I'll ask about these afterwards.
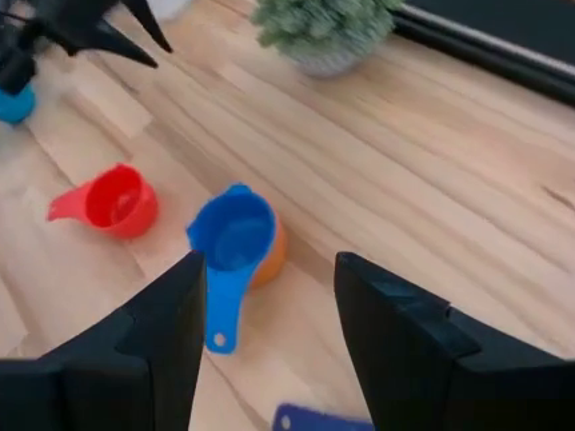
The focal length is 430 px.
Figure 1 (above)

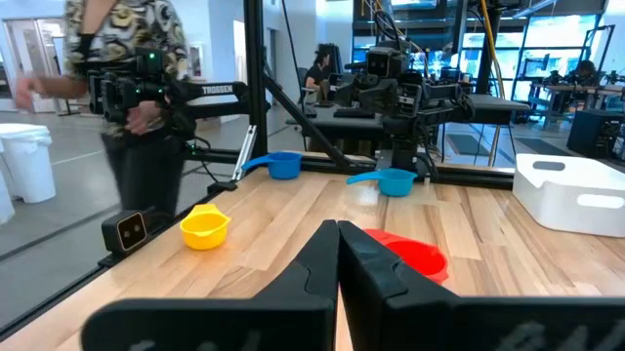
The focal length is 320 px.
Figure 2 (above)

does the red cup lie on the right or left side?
right
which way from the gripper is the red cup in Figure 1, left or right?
left
